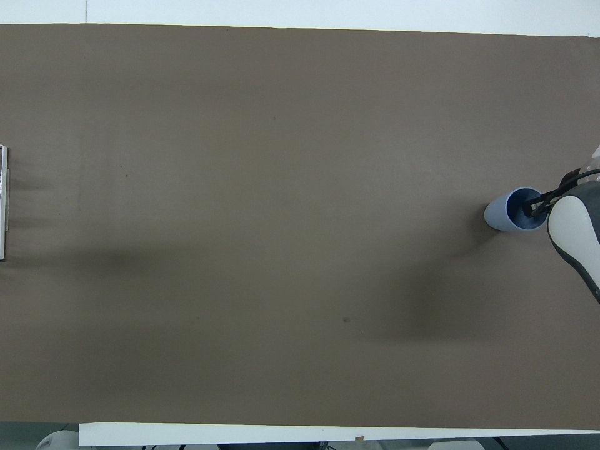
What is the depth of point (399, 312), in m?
0.840
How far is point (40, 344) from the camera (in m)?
0.819
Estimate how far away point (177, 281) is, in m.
0.844
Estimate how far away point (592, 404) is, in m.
0.818
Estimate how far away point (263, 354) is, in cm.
83.6
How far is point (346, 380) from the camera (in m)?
0.825
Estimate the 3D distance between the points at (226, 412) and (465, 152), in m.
0.704
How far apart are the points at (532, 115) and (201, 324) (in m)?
0.797
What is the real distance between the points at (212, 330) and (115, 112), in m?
0.484
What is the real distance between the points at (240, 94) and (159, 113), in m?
0.170
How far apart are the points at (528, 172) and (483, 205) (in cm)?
11.8
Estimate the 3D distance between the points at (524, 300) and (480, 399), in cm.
21.2
